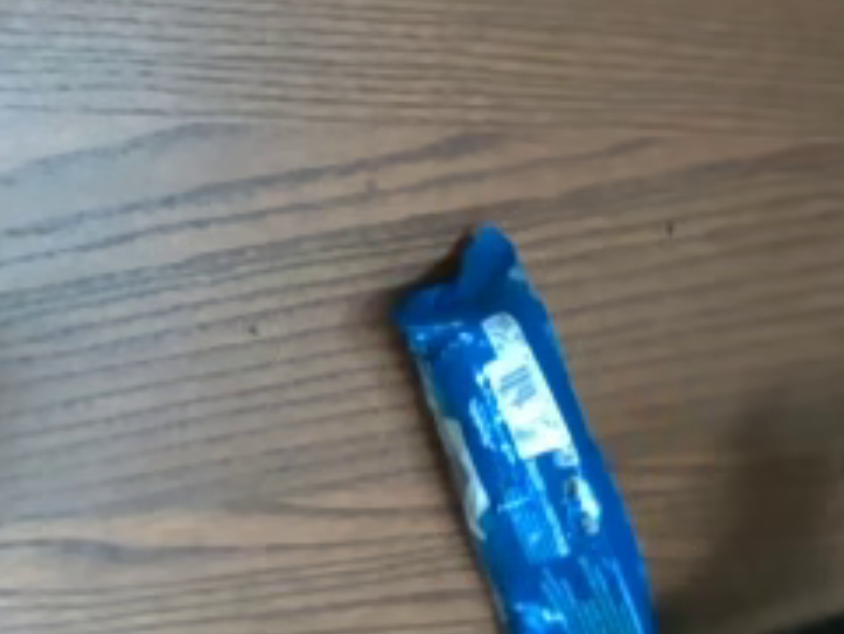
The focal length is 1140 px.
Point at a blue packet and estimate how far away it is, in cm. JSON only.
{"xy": [551, 527], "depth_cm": 37.3}
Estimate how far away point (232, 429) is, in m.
0.362
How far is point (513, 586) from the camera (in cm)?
38.2
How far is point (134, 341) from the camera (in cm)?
34.7
